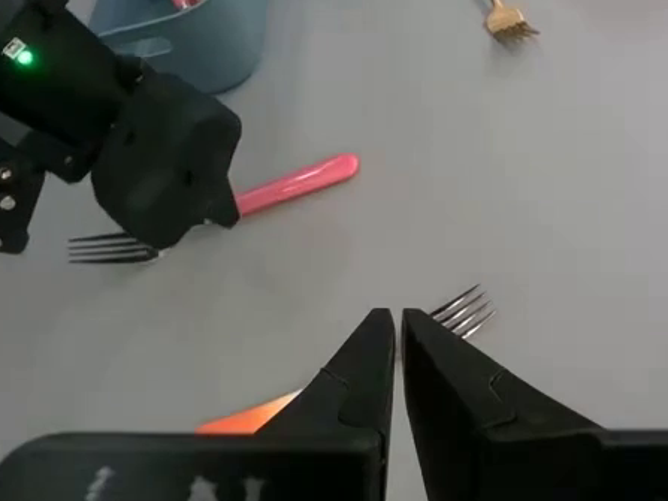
Estimate the true distance between the surface at (635, 96) and the surface at (489, 272). I need it in millimetres.
141 millimeters
The surface at (635, 96) and the surface at (549, 462): which of them is farther from the lens?
The surface at (635, 96)
For this image, is the camera closer to the surface at (177, 379) or not, when compared with the surface at (547, 332)? Answer yes or no.
No
Estimate how far from the lens the surface at (489, 272) is. I need it in millimetres.
256 millimeters
